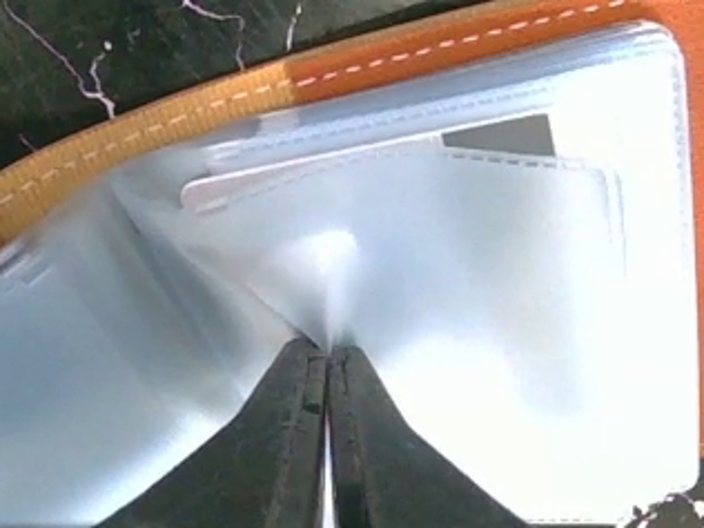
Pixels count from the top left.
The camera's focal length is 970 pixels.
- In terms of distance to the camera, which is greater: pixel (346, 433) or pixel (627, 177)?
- That would be pixel (627, 177).
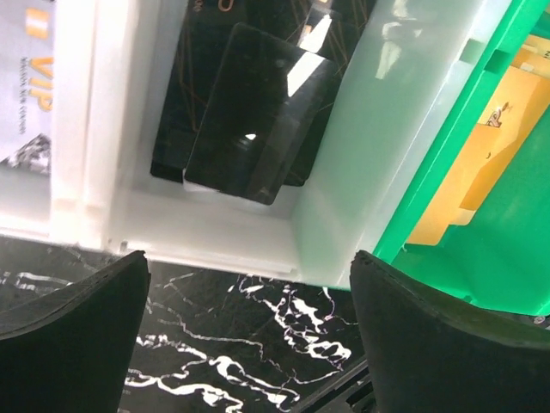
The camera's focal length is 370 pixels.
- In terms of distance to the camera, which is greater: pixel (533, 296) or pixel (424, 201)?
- That would be pixel (533, 296).
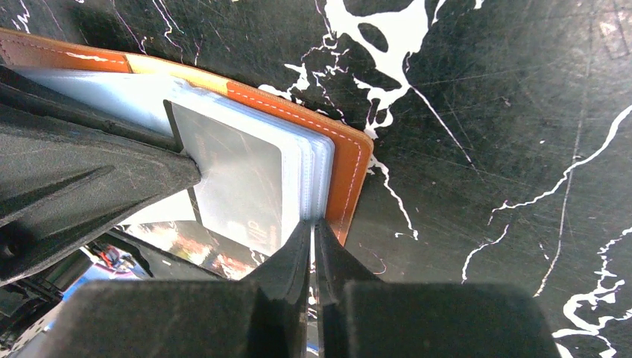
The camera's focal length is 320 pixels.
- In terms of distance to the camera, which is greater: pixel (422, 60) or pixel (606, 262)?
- That would be pixel (606, 262).
